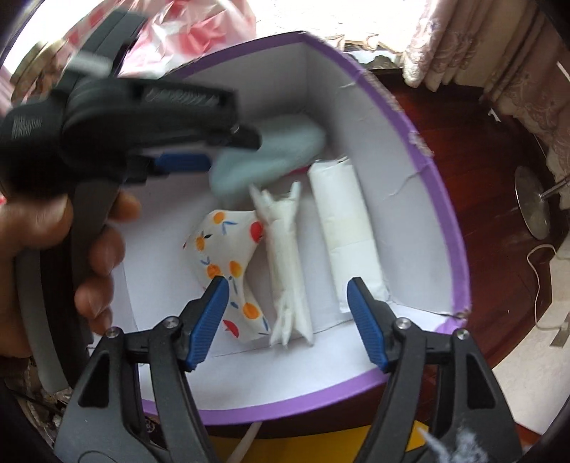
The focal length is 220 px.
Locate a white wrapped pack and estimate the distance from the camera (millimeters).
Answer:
[351, 228], 190 millimeters

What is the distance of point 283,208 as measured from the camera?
18.9 cm

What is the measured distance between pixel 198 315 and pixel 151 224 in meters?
0.21

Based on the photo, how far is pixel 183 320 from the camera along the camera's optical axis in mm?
78

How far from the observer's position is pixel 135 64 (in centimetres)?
18.9

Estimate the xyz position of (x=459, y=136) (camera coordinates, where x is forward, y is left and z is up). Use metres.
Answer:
(0.762, -0.831, 0.411)

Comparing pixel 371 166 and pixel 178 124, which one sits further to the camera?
pixel 371 166

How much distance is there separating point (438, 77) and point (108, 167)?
44.49 inches

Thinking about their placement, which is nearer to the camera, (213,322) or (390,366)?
(390,366)

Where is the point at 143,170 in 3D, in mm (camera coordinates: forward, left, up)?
(136, 111, 38)

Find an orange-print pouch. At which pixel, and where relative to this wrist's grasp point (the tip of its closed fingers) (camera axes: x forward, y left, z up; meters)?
(228, 270), offset (0.059, 0.056, -0.008)

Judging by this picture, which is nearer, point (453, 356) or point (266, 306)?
point (453, 356)

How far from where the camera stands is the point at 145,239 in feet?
0.77

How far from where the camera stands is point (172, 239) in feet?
0.75

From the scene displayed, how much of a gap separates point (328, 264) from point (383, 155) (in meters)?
0.10

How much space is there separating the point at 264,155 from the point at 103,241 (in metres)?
0.17

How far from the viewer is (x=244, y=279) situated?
20.1cm

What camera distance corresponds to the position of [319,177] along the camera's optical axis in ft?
0.66

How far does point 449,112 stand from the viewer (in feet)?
2.60

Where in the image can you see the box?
(442, 199)
